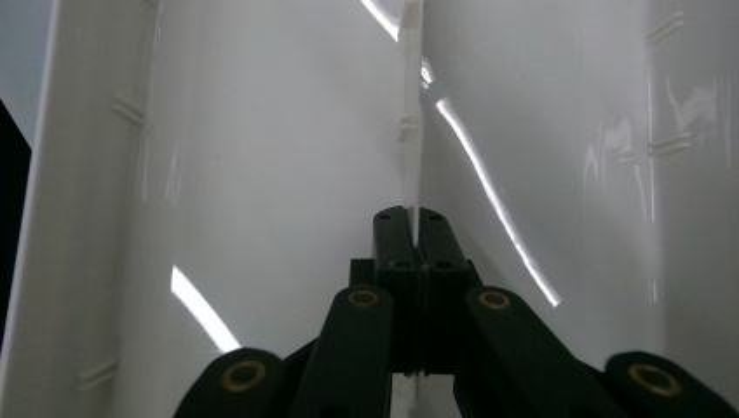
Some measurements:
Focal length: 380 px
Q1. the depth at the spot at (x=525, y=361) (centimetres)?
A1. About 6.1 cm

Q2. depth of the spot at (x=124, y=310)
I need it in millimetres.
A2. About 171 mm

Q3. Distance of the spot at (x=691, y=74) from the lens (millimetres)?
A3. About 164 mm

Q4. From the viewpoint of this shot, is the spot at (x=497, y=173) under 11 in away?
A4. Yes

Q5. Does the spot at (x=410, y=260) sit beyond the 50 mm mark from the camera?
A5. Yes

